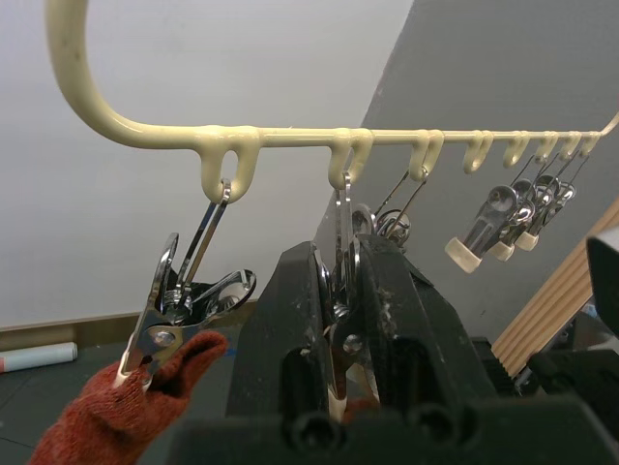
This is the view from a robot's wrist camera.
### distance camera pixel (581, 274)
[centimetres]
~41.7 cm

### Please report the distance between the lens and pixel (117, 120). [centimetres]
~7.7 cm

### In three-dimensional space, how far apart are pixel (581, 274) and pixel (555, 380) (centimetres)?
~35.9 cm

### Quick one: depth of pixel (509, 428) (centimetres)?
~4.7 cm

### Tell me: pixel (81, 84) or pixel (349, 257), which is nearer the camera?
Pixel (81, 84)

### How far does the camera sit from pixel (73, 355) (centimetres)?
~86.7 cm

